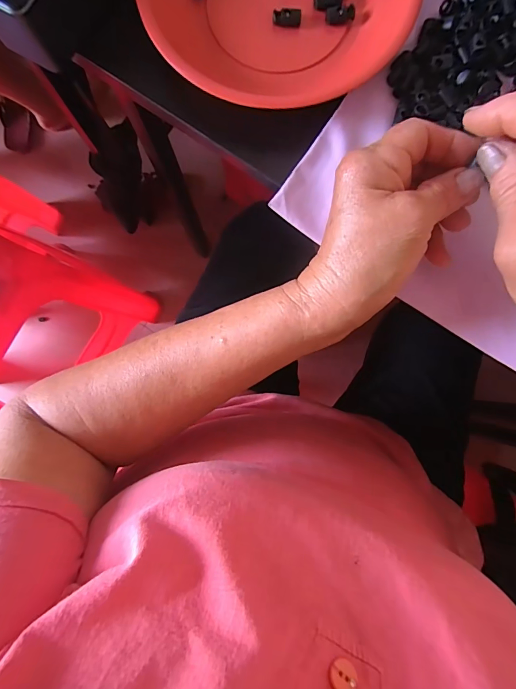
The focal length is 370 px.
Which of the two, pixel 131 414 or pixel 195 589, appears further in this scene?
pixel 131 414

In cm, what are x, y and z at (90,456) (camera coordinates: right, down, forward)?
(-11.3, 7.6, 25.0)

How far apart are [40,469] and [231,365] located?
0.13 meters

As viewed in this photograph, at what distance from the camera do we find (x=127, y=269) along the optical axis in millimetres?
1069

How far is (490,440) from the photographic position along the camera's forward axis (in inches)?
23.88

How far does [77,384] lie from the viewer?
0.815 feet

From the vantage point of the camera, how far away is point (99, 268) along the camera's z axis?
1070 mm

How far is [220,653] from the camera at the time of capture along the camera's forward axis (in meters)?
0.14

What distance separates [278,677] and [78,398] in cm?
18.7

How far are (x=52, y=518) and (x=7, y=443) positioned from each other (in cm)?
6.4

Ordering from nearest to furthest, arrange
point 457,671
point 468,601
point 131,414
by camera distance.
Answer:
point 457,671, point 468,601, point 131,414

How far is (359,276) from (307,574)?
153mm

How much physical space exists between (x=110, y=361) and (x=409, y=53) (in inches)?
11.99

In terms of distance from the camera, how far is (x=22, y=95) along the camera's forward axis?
90.2 centimetres

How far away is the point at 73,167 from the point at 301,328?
1219 millimetres

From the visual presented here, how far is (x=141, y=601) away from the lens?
6.07 inches

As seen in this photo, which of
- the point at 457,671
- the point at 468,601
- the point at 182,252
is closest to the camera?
the point at 457,671

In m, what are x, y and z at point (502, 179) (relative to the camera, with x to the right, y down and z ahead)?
(0.128, -0.086, 0.189)

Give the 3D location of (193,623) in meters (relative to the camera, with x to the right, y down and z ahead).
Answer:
(-0.026, 0.115, 0.151)

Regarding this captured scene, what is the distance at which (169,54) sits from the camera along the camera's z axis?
0.822 feet

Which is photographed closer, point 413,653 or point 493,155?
point 413,653

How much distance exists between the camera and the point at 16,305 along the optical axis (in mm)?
592
